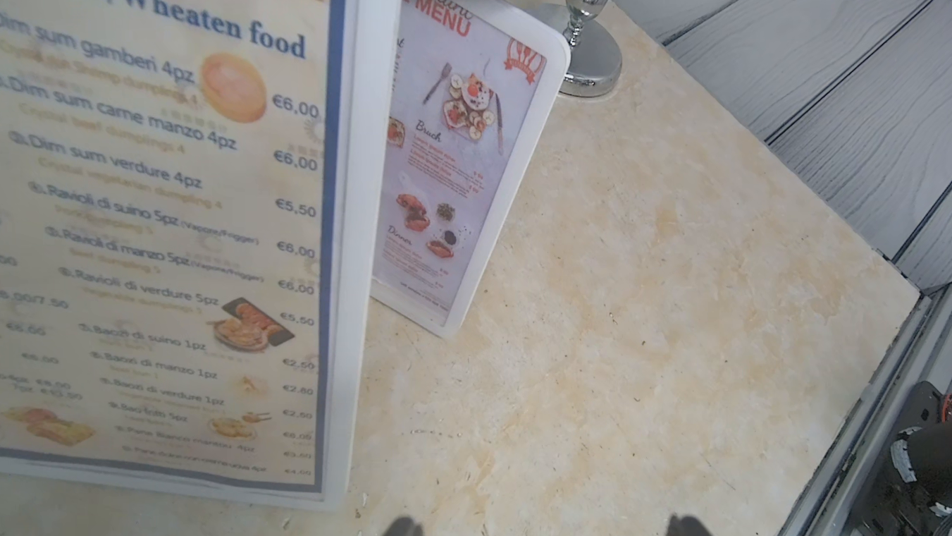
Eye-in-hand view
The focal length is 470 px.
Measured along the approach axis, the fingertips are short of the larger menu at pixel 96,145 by 8.7 centimeters.
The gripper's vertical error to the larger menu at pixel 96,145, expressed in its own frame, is 5.2 centimeters up.
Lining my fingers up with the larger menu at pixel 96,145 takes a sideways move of 13.9 centimeters to the left.
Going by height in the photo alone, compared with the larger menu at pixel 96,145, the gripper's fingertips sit lower.
